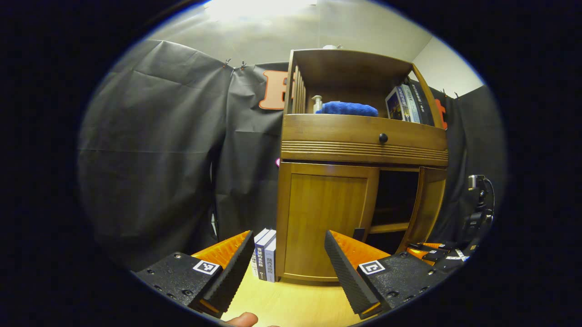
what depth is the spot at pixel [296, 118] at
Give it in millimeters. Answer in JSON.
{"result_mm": 390}
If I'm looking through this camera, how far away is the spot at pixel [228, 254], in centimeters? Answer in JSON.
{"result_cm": 9.0}
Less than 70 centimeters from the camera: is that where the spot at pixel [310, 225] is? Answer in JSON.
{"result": true}
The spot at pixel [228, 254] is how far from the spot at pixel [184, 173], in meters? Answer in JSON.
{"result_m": 0.562}
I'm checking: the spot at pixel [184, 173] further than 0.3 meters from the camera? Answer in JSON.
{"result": true}
